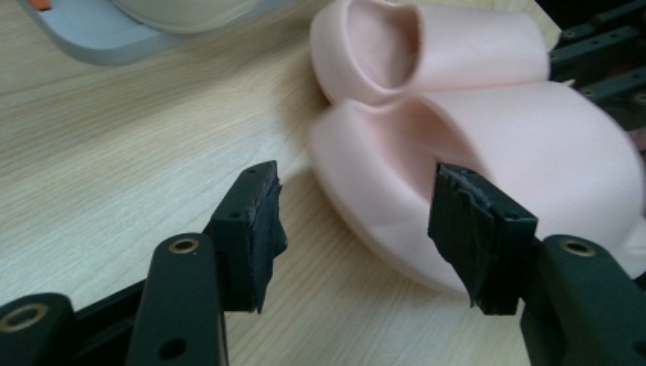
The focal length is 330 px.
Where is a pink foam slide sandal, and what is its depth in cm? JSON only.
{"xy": [393, 49], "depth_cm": 20.1}
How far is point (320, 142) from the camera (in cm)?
17.1
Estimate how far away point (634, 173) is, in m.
0.15
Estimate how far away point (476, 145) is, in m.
0.13
